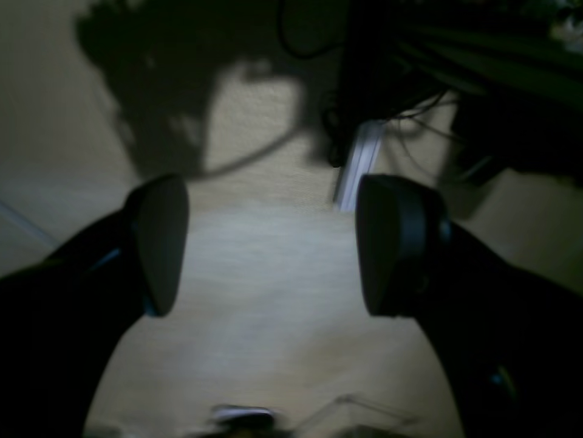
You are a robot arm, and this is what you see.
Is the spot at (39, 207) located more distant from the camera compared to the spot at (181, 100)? Yes
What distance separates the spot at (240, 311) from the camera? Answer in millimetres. About 239 millimetres
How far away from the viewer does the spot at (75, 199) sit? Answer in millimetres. About 183 millimetres
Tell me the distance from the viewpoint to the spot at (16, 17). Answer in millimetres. About 137 millimetres
